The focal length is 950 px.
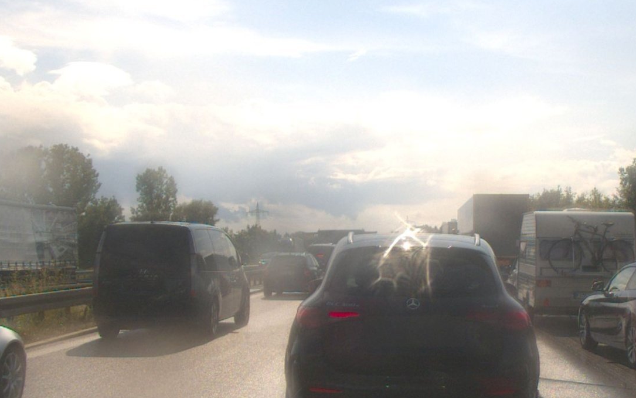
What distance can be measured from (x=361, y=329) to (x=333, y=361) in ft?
0.91

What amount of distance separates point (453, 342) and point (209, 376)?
6230 mm

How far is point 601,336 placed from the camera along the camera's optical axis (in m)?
14.4

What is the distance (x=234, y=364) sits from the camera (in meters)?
13.3

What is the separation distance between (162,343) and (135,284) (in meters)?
1.18

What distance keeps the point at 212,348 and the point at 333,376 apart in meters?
9.49

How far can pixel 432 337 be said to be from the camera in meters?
6.27

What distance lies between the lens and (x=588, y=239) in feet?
63.8

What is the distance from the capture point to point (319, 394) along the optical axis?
20.8 feet

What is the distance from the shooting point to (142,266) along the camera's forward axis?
15.8 m

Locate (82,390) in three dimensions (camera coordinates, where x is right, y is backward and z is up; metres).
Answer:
(-2.63, -10.91, -2.05)

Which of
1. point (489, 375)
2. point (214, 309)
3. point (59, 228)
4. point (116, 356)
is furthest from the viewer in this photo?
point (59, 228)

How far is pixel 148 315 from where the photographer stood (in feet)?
51.5

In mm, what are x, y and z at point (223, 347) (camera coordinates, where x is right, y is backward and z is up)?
(-1539, -15609, -2303)

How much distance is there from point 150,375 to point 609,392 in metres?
5.66

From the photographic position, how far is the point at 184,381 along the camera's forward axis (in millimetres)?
11633

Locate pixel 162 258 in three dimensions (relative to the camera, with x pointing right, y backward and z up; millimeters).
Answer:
(-2548, -15898, -938)

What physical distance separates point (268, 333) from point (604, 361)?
22.4 feet

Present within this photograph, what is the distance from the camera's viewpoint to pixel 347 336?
6.25 meters

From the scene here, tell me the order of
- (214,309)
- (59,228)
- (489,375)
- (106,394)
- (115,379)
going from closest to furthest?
(489,375) → (106,394) → (115,379) → (214,309) → (59,228)

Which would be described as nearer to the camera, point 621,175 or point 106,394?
point 106,394

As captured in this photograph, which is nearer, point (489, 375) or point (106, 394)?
point (489, 375)

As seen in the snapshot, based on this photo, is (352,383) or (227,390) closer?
(352,383)
